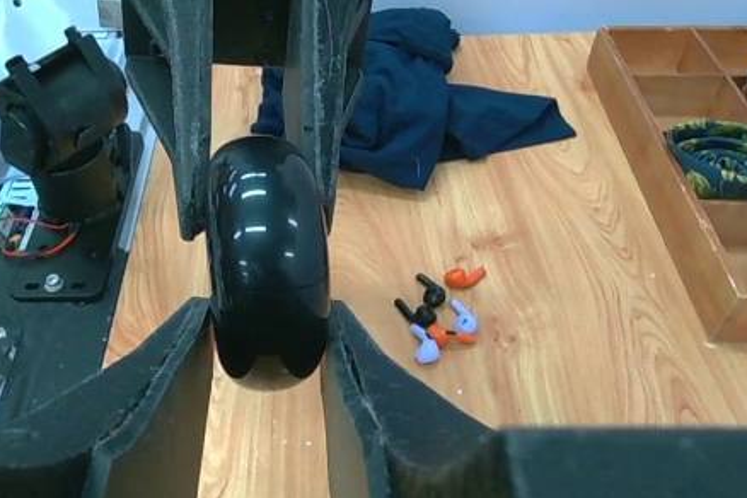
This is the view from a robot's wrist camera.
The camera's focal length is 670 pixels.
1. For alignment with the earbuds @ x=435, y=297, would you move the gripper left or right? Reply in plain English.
Relative to the end effector, the earbuds @ x=435, y=297 falls on the right.
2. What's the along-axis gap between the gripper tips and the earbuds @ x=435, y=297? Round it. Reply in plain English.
The forward distance from the fingertips along the approach axis to the earbuds @ x=435, y=297 is 19 cm.
